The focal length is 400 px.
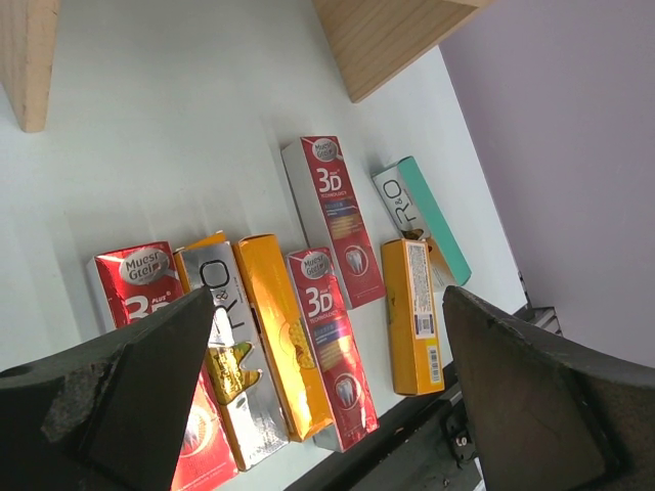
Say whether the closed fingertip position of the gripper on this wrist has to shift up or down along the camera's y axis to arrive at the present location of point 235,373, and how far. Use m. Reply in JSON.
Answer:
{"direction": "down", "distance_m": 0.087}

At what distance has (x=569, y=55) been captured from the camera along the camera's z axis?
668mm

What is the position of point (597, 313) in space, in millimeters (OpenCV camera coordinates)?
(494, 121, 735)

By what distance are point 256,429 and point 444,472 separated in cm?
30.0

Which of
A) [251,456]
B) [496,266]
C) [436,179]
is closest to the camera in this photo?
[251,456]

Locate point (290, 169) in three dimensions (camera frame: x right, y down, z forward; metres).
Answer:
(-0.047, -0.091, 0.457)

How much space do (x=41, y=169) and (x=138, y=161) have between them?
0.074m

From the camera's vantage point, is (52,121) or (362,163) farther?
(362,163)

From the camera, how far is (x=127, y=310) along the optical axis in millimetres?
293

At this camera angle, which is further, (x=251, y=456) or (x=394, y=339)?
(x=394, y=339)

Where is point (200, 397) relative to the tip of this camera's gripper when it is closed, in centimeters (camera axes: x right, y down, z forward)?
(-10.0, 9.8, 16.0)

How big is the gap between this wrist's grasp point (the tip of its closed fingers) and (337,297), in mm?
273

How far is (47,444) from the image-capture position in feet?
0.210

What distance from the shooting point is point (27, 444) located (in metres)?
0.060

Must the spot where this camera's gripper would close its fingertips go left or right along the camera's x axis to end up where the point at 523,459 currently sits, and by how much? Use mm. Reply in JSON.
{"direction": "right", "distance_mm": 45}

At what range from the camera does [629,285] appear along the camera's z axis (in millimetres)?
687

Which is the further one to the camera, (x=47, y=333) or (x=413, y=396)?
(x=413, y=396)

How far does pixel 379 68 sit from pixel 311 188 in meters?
0.203

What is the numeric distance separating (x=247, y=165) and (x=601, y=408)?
1.339 ft

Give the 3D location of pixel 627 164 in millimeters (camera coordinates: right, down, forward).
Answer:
(486, -138, 648)

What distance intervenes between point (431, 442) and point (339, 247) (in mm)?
283

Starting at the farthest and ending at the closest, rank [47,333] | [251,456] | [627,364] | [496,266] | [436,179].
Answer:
[496,266]
[436,179]
[251,456]
[47,333]
[627,364]

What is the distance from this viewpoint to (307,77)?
517 millimetres

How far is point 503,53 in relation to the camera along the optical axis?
2.431 ft

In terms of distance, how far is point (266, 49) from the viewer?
0.484m

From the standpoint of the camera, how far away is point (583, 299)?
29.30 inches
